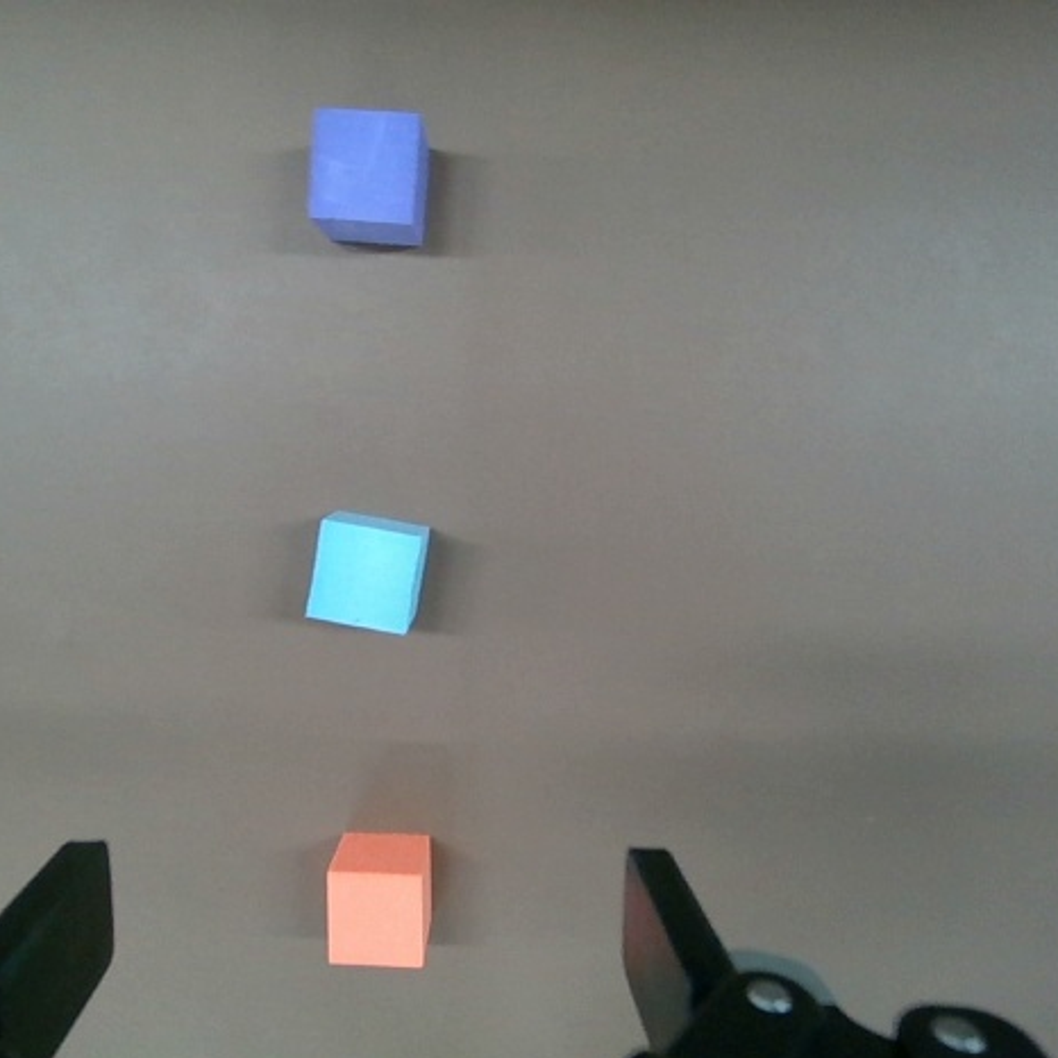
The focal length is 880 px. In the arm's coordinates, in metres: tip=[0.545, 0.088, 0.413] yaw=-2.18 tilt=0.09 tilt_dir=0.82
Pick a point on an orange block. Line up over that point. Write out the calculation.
Orange block: pixel (380, 868)
Where the gripper would land: (466, 573)
Error right in the image ≈ -0.055 m
Error up in the image ≈ -0.183 m
Image right, in the arm's axes = (cos(yaw), sin(yaw)) = (cos(-2.18), sin(-2.18)) = (-0.572, -0.820)
Image up, in the arm's axes = (-sin(yaw), cos(yaw)) = (0.820, -0.572)
Move = error right × image right + error up × image up = -0.055 × (-0.572, -0.820) + (-0.183) × (0.820, -0.572) = (-0.119, 0.150) m
Target = tip + move = (0.545, 0.088) + (-0.119, 0.150) = (0.426, 0.238) m
Length of the move = √((-0.119)² + 0.150²) = 0.191 m
Lined up already (within 0.02 m)? 0.191 ≥ 0.02, so no
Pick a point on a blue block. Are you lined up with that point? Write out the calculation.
Blue block: pixel (371, 153)
Where the gripper would land: (466, 573)
Error right in the image ≈ -0.048 m
Error up in the image ≈ 0.243 m
Image right, in the arm's axes = (cos(yaw), sin(yaw)) = (cos(-2.18), sin(-2.18)) = (-0.572, -0.820)
Image up, in the arm's axes = (-sin(yaw), cos(yaw)) = (0.820, -0.572)
Move = error right × image right + error up × image up = -0.048 × (-0.572, -0.820) + 0.243 × (0.820, -0.572) = (0.227, -0.100) m
Target = tip + move = (0.545, 0.088) + (0.227, -0.100) = (0.772, -0.012) m
Length of the move = √(0.227² + (-0.100)²) = 0.248 m
Lined up (within 0.02 m)? 0.248 ≥ 0.02, so no
